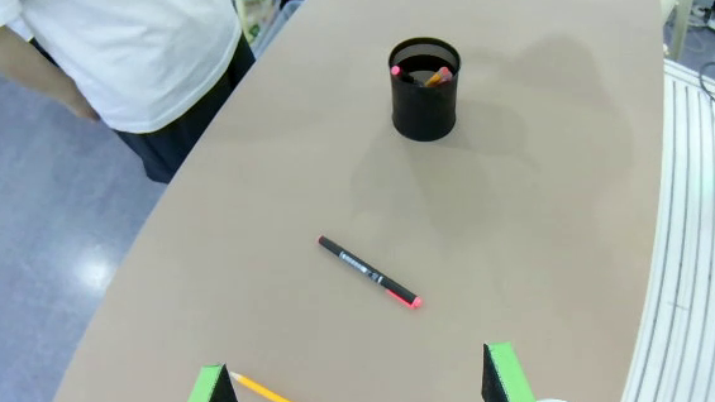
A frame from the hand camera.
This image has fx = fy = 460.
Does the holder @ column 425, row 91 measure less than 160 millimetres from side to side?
Yes

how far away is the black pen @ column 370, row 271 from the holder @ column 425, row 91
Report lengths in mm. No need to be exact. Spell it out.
Two hundred five millimetres

